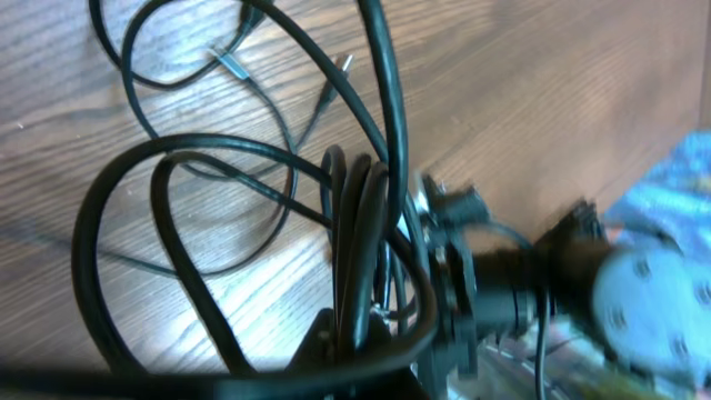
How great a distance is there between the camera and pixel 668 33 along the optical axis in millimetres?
563

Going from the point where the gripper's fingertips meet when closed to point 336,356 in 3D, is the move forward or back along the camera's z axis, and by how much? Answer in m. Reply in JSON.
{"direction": "back", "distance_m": 0.026}

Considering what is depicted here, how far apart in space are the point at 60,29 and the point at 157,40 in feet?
0.158

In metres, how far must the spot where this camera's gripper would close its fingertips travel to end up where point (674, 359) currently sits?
0.165

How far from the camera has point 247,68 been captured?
0.258 meters

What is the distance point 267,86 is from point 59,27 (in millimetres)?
122

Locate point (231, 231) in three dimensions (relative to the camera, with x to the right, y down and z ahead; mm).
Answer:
(-98, 24, 281)

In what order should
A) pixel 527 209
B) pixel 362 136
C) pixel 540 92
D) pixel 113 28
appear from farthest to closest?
pixel 527 209 > pixel 540 92 > pixel 362 136 > pixel 113 28

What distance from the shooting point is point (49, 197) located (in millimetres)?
217

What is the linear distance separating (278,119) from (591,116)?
0.457 metres

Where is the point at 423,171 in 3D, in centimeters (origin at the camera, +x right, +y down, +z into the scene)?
(6.8, -3.0, 36.8)

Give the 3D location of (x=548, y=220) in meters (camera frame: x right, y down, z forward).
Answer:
(0.272, 0.028, 0.511)

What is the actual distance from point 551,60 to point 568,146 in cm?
12.5

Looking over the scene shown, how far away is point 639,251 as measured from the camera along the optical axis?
172mm

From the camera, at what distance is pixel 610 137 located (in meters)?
0.547

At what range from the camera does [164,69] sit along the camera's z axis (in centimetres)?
23.2

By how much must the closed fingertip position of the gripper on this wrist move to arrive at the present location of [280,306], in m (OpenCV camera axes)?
(-0.067, 0.059, 0.224)

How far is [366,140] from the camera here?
1.068 ft

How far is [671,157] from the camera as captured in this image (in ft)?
2.658

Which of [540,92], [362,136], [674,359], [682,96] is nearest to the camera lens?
[674,359]

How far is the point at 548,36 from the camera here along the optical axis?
1.374ft

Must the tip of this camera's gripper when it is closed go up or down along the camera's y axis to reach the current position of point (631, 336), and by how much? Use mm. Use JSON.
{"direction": "down", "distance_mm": 30}

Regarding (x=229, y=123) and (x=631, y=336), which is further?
(x=229, y=123)

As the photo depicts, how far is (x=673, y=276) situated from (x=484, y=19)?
0.295m

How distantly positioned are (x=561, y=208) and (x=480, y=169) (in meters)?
0.196

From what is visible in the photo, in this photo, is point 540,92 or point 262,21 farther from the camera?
point 540,92

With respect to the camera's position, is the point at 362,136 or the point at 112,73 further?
the point at 362,136
